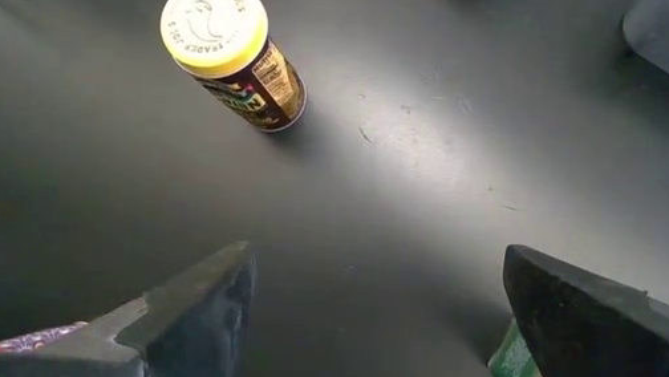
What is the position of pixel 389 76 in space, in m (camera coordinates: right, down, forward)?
(0.039, -0.079, 0.304)

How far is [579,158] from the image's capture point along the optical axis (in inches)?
10.82

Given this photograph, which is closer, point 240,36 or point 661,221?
point 240,36

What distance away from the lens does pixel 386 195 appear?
29.2cm

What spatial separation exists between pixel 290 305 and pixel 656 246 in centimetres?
23.4

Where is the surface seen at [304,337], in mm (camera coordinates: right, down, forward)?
(-20, 99, 286)

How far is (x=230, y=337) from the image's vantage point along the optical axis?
9.0 cm

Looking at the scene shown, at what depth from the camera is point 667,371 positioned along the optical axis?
0.059 metres

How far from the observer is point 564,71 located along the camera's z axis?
285 mm

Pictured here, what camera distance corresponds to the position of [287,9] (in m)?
0.326

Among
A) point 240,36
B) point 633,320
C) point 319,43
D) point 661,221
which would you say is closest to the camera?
point 633,320

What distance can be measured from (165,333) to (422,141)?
0.251 metres

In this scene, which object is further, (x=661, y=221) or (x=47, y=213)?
(x=47, y=213)

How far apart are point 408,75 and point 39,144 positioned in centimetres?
29.3

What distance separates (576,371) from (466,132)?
227 mm

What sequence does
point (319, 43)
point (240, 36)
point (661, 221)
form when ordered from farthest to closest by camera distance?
point (319, 43) > point (661, 221) > point (240, 36)

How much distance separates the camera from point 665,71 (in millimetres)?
265

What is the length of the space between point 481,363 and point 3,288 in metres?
0.350

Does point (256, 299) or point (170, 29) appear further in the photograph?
point (256, 299)

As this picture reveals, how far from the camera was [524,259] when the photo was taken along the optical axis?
96 mm

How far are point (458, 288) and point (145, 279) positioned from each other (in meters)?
0.218

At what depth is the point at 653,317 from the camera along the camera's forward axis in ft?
0.217

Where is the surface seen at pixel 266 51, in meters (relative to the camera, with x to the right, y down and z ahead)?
(-0.035, -0.070, 0.220)
